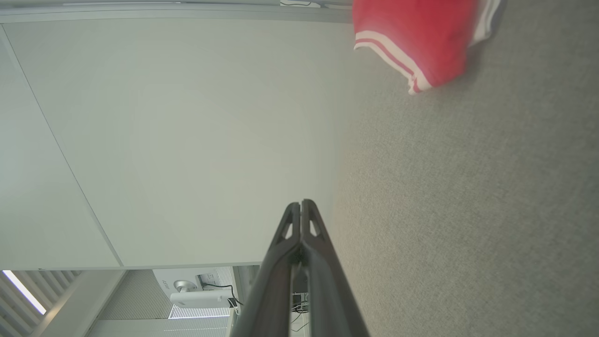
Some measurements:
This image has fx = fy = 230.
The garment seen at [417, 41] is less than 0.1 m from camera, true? No.
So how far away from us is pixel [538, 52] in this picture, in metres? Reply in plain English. 0.104 m or so.
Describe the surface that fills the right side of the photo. A plain grey, fabric-like surface
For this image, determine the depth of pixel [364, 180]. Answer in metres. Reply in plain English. Looks like 0.324 m.
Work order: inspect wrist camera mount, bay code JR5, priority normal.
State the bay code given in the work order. JR5
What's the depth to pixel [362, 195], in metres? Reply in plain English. Looks like 0.333 m.
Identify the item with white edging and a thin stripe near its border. It is a piece of red cloth, perhaps a towel or a garment.
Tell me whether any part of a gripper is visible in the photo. Yes, a gripper is visible at the bottom edge.
